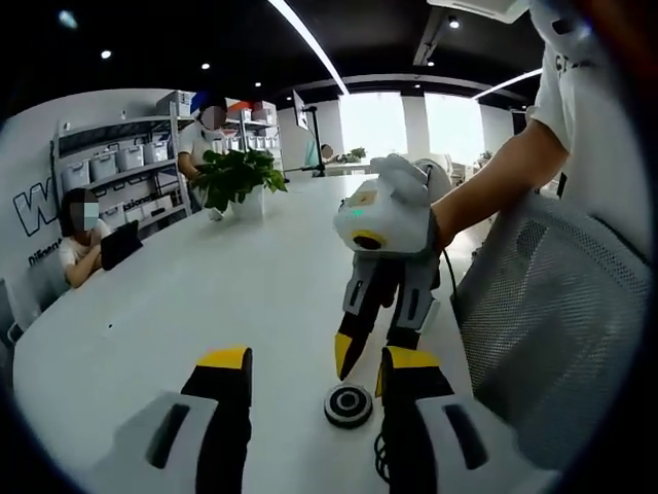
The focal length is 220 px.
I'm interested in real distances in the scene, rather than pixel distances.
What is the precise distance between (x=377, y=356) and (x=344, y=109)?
587.9cm

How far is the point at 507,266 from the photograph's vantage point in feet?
0.647

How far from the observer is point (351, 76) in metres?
3.660

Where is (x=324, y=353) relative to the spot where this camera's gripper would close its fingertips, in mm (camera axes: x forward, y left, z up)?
(118, 4, -62)

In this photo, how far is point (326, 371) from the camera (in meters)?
0.209

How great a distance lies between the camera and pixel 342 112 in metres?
4.793

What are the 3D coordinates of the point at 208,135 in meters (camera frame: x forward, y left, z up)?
(1.201, 0.808, 0.792)

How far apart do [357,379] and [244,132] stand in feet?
12.759

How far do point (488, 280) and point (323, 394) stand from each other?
24.5cm

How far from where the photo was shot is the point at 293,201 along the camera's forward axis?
102.6 cm

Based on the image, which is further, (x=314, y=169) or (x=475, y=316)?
(x=314, y=169)

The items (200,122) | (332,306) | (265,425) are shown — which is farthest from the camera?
(200,122)

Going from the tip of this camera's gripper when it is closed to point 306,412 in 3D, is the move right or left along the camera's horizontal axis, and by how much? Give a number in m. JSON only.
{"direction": "left", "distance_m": 0.020}

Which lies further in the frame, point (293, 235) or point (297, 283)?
point (293, 235)

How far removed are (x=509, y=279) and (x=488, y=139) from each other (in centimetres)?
638.9

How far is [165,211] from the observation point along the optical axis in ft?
6.039

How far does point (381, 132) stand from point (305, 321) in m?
5.614

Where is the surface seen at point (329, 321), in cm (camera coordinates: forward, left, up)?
(28.3, -0.6, -9.7)

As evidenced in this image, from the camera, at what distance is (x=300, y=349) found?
0.793ft

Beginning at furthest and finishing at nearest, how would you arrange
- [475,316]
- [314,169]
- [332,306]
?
1. [314,169]
2. [332,306]
3. [475,316]

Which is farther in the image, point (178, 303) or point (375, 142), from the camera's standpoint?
point (375, 142)

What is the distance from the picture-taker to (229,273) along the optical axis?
432 mm

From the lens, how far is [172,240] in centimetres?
71.9

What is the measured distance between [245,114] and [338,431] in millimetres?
4174

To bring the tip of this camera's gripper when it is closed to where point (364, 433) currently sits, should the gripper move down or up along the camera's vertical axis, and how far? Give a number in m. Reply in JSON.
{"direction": "down", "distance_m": 0.103}

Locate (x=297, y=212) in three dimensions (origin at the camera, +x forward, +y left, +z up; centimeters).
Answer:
(81.8, 10.4, 14.1)

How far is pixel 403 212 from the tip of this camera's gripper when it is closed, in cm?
10.7
